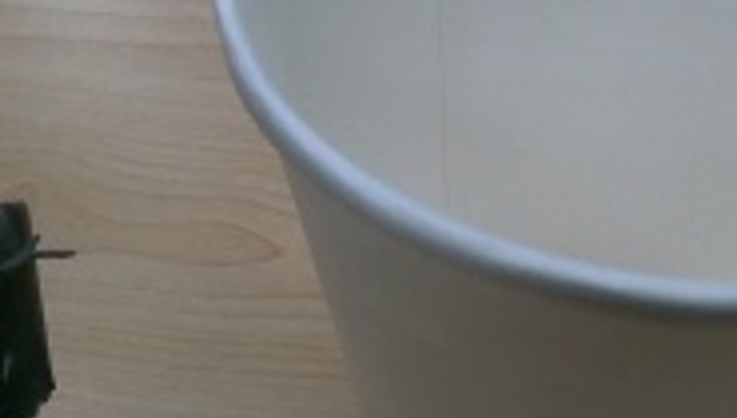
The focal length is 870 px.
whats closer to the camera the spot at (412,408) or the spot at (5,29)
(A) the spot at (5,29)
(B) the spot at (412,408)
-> (B)
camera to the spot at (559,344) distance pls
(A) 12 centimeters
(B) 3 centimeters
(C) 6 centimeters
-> (C)
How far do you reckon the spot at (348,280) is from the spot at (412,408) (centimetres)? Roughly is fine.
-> 2 centimeters
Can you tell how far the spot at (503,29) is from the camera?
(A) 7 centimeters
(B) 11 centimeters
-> (B)
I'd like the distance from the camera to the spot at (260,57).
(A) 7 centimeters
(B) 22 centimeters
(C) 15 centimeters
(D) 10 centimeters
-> (A)
